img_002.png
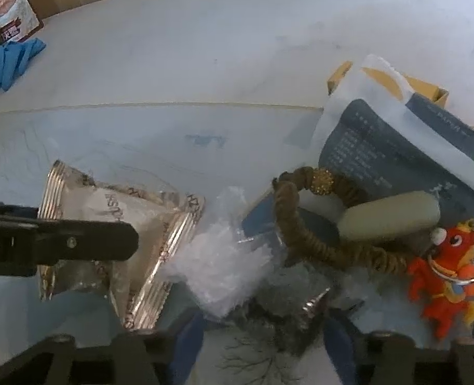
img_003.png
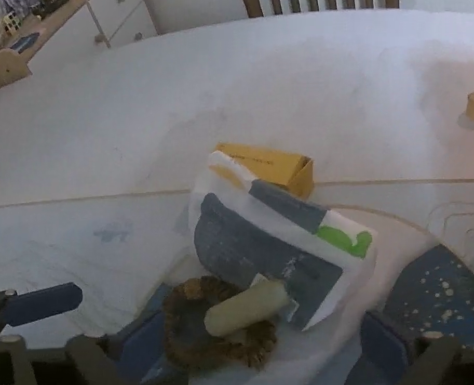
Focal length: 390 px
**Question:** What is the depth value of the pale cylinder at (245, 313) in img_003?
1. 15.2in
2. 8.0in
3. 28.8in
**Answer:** 2. 8.0in

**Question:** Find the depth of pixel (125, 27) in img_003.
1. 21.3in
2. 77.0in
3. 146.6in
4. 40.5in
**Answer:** 4. 40.5in

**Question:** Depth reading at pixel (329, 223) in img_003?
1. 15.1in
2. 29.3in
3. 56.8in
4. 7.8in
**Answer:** 4. 7.8in

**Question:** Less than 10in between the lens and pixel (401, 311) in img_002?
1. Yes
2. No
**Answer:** 1. Yes

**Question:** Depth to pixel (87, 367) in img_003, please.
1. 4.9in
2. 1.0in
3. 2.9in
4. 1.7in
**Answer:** 3. 2.9in

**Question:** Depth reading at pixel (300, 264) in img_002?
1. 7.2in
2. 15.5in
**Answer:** 1. 7.2in

